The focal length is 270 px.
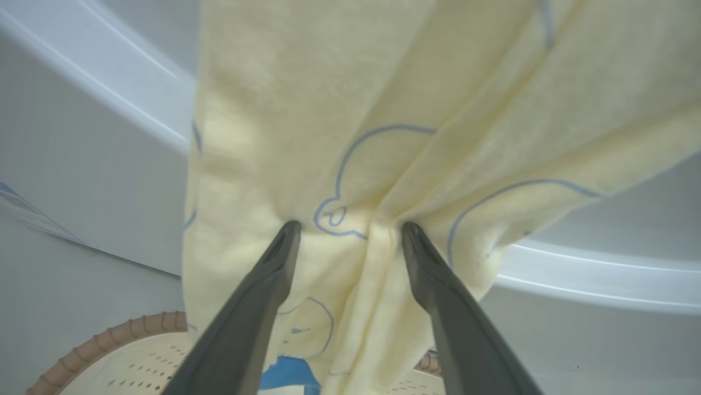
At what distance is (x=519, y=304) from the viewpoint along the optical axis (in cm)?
15.4
